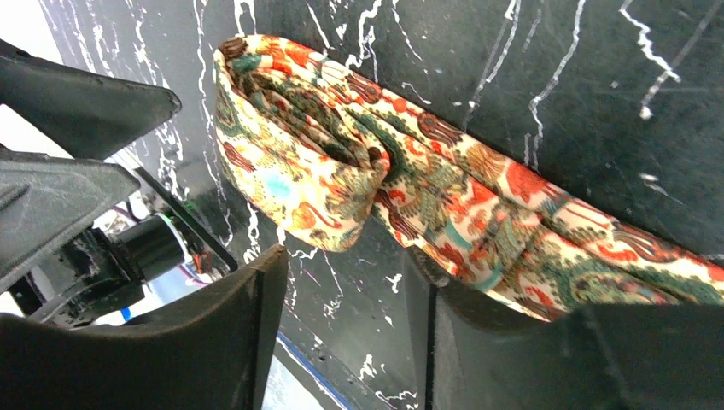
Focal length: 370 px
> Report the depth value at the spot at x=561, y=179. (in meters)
~0.115 meters.
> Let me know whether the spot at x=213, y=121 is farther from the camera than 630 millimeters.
No.
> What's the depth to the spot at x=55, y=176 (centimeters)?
~13.6 centimeters.
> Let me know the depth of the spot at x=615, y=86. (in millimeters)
~95 millimeters.
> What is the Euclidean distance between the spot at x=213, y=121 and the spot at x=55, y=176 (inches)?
~5.0 inches.
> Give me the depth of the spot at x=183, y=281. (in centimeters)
~51.9 centimeters.
